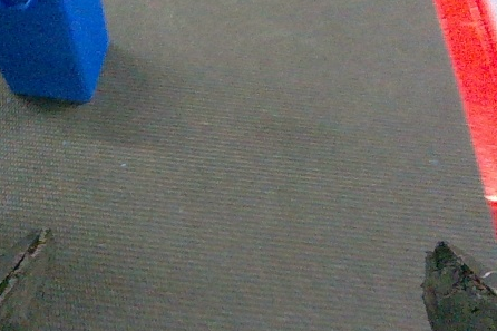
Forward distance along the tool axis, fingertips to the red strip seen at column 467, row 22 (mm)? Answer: The red strip seen at column 467, row 22 is 225 millimeters ahead.
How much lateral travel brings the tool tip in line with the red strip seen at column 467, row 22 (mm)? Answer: My estimate is 171 millimeters to the right.
